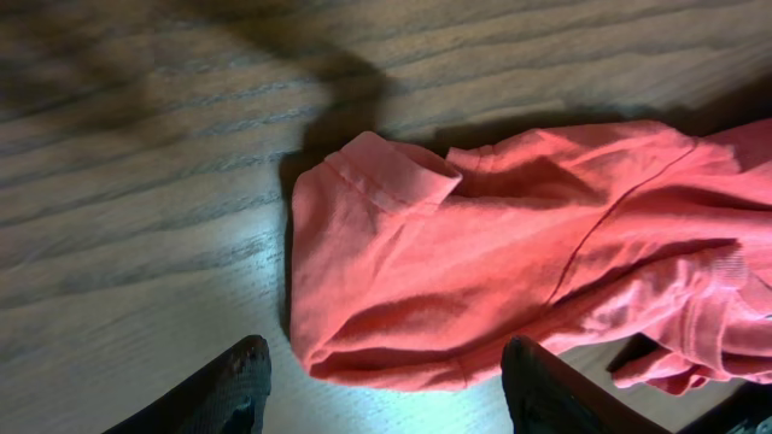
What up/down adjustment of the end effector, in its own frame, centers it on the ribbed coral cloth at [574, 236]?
down by 2.8cm
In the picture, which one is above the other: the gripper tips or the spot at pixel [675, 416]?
the gripper tips
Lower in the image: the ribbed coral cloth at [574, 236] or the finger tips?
the finger tips
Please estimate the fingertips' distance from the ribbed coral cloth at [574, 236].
15.1cm
